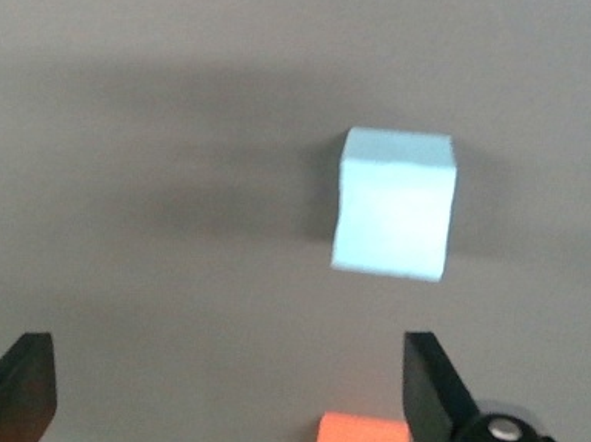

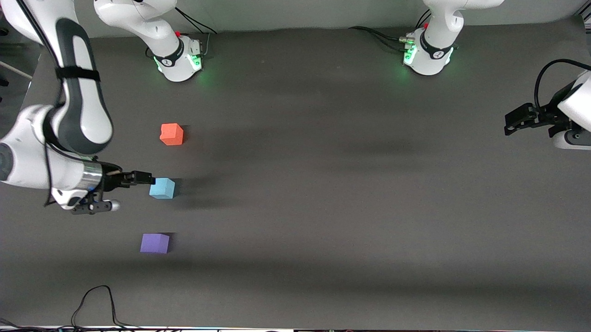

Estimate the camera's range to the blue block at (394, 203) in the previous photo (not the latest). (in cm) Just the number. 30.8
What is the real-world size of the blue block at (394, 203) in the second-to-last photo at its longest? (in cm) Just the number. 8.3
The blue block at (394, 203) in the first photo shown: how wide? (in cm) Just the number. 5.7
